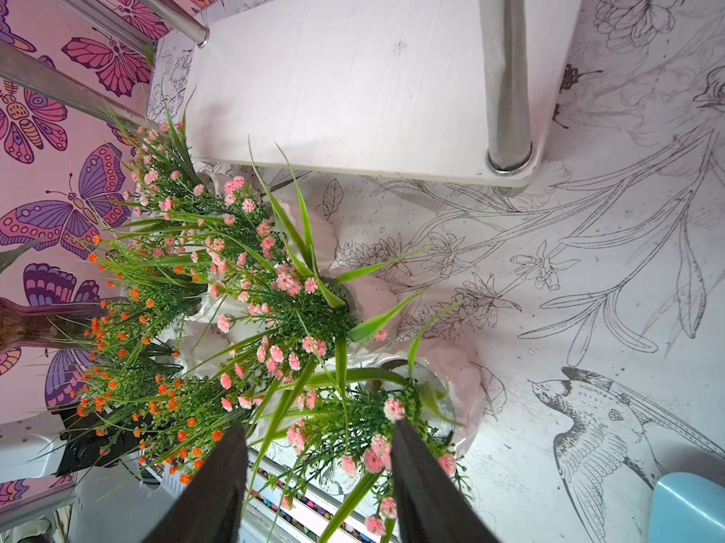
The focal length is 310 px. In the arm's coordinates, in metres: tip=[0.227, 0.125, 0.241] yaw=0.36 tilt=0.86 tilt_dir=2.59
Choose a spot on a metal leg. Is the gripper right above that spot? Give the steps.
Metal leg: pixel (502, 125)
Where the gripper would land: (412, 392)
Error right in the picture ≈ 0.051 m
Error up in the picture ≈ 0.142 m
Picture right, in the arm's axes = (cos(yaw), sin(yaw)) = (cos(0.36), sin(0.36)) = (0.936, 0.352)
Picture up, in the arm's axes = (-sin(yaw), cos(yaw)) = (-0.352, 0.936)
Move = error right × picture right + error up × picture up = 0.051 × (0.936, 0.352) + 0.142 × (-0.352, 0.936) = (-0.002, 0.151) m
Goal = tip + move = (0.227, 0.125) + (-0.002, 0.151) = (0.225, 0.276) m
Distance to move = √((-0.002)² + 0.151²) = 0.151 m
Lined up (within 0.02 m)? 0.151 ≥ 0.02, so no
